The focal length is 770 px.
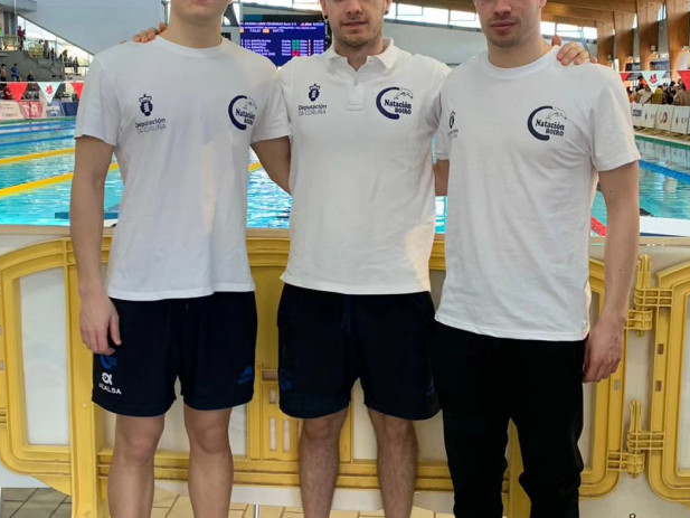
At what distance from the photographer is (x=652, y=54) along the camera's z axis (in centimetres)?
2945

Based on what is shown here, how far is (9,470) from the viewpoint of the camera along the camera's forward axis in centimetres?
247

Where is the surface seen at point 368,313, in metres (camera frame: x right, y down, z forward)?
(0.06, 0.14, 2.00)

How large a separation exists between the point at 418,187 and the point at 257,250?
0.58 metres

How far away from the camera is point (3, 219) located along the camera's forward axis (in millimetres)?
7472

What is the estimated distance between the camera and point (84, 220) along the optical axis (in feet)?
6.27

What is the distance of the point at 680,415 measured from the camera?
7.44 feet

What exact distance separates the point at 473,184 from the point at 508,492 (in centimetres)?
106

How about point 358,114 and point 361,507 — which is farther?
point 361,507

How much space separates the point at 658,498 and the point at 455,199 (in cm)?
121

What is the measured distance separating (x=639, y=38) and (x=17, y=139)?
23956 mm

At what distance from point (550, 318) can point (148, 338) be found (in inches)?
38.7

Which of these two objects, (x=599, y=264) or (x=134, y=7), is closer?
(x=599, y=264)

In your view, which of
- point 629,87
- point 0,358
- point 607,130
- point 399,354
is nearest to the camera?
point 607,130

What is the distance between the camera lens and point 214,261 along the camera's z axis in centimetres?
197

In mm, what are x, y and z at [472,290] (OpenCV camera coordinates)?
(301, 74, 1817)

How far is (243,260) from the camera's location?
200 cm

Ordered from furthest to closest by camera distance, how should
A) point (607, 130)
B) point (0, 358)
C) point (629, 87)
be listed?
point (629, 87)
point (0, 358)
point (607, 130)

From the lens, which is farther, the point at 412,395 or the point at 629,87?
the point at 629,87

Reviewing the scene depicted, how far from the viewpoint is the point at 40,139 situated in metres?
15.5

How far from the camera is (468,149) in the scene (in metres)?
1.78

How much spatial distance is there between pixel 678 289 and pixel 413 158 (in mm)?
859

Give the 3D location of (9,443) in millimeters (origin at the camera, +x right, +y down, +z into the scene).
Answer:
(-1047, 576, 2454)
